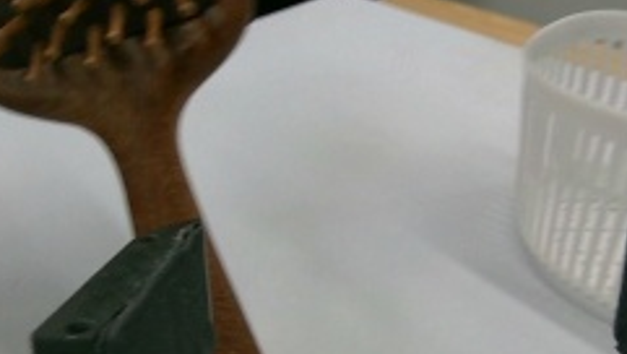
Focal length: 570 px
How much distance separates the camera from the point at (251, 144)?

Estimated at 378 mm.

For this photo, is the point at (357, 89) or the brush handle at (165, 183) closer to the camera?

The brush handle at (165, 183), by the look of it.

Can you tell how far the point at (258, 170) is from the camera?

About 352 mm.

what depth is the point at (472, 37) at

The depth is 490 mm.

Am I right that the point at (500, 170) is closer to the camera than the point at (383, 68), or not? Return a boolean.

True

